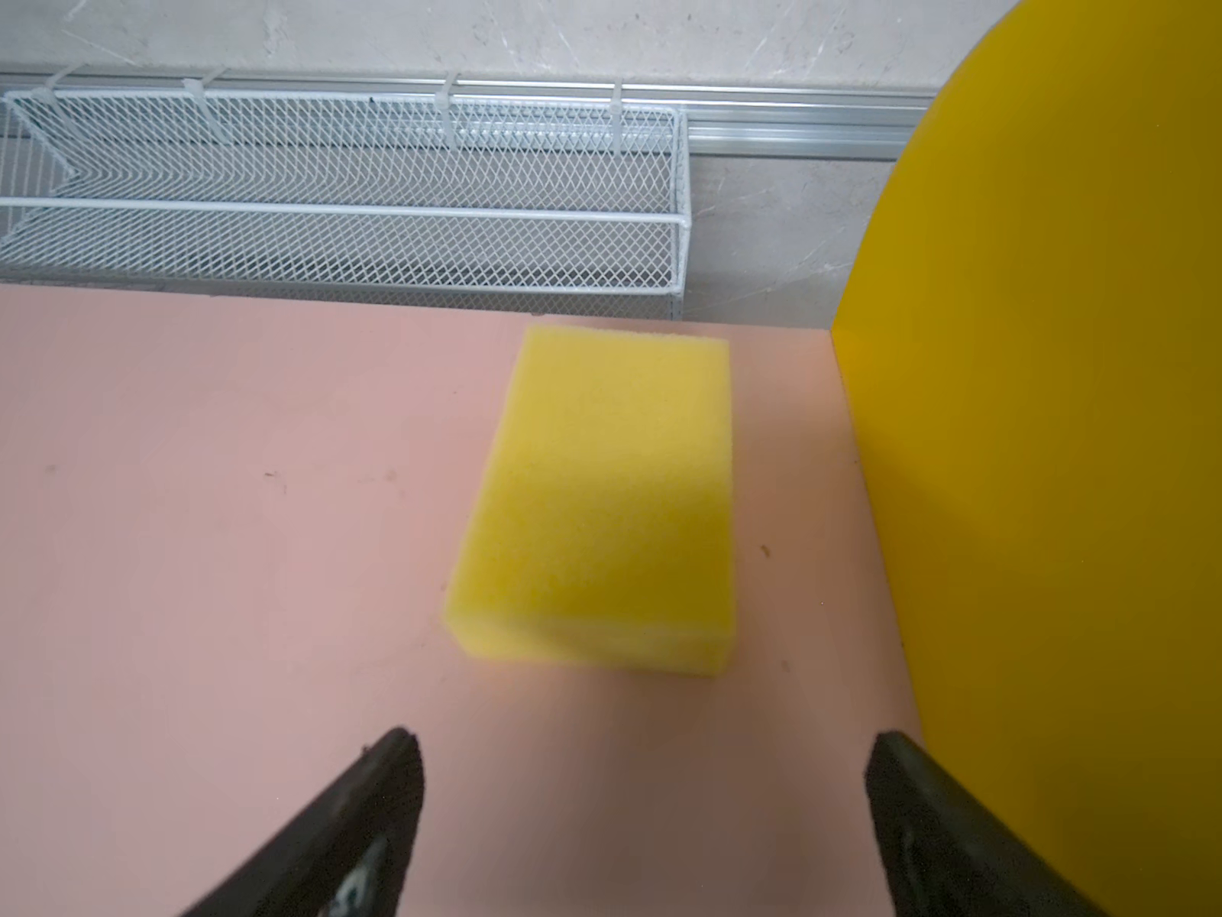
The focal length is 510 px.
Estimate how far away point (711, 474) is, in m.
0.141
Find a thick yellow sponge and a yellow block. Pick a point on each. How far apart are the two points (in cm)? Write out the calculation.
Thick yellow sponge: pixel (594, 568), depth ≈ 12.5 cm
Yellow block: pixel (1123, 329), depth ≈ 8.3 cm
Difference across the image ≈ 10.0 cm
Depth difference = 12.5 - 8.3 = 4.2 cm
Distance = sqrt(difference across the image^2 + depth difference^2) = sqrt(10.0^2 + 4.2^2) = 10.8 cm
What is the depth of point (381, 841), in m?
0.079
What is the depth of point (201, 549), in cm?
15.8
